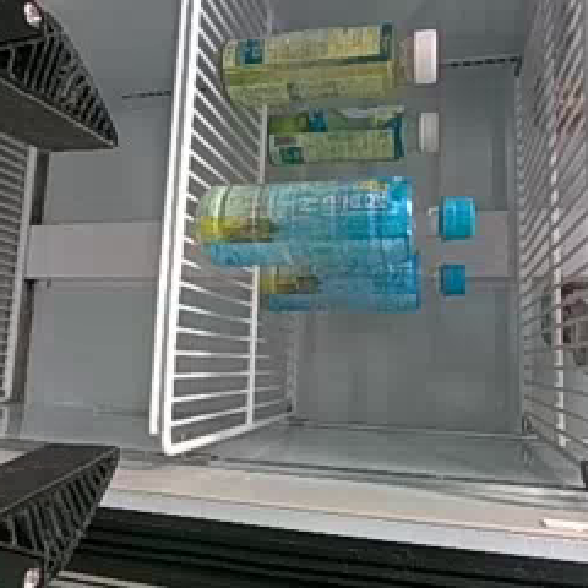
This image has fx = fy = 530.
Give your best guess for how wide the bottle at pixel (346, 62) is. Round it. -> 5 cm
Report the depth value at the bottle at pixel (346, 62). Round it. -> 42 cm
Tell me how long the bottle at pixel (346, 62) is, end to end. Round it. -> 18 cm
